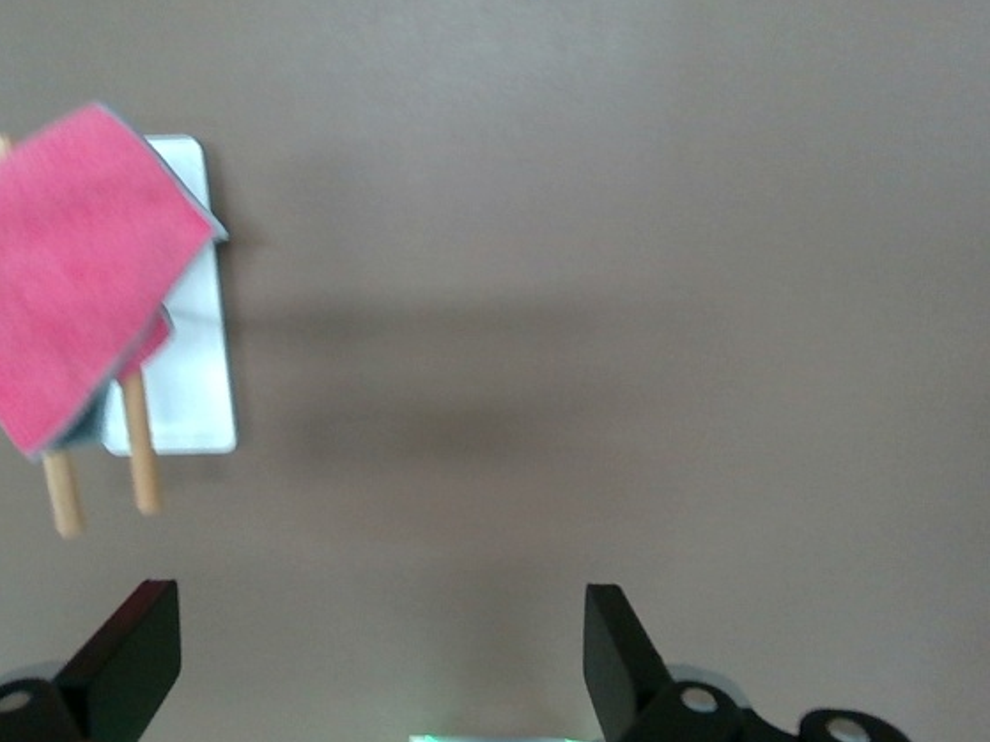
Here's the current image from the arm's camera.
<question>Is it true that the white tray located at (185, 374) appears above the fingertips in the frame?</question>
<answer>Yes.</answer>
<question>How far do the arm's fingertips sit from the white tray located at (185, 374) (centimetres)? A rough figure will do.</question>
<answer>My estimate: 41 centimetres.</answer>
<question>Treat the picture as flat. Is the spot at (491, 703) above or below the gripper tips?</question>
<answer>The spot at (491, 703) appears below the gripper tips in the picture.</answer>
